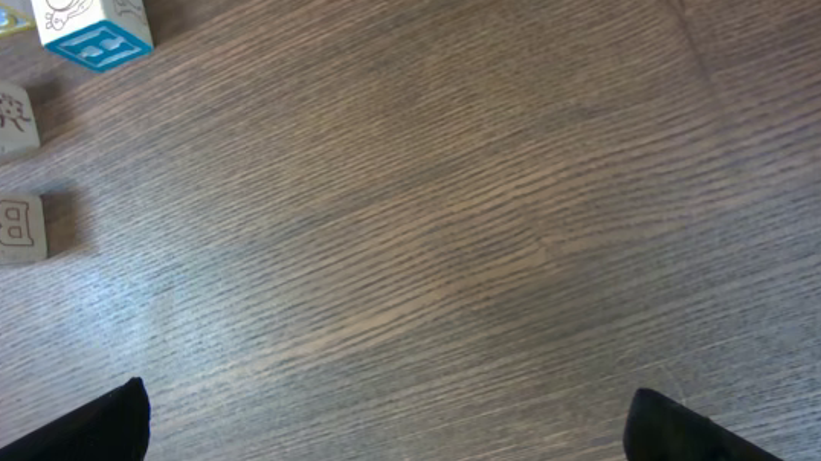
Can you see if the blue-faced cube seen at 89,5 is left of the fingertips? Yes.
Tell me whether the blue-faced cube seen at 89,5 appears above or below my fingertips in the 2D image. The blue-faced cube seen at 89,5 appears above the fingertips in the 2D image.
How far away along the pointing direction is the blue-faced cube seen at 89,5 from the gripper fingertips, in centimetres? Roughly 13.5 centimetres ahead of the tips.
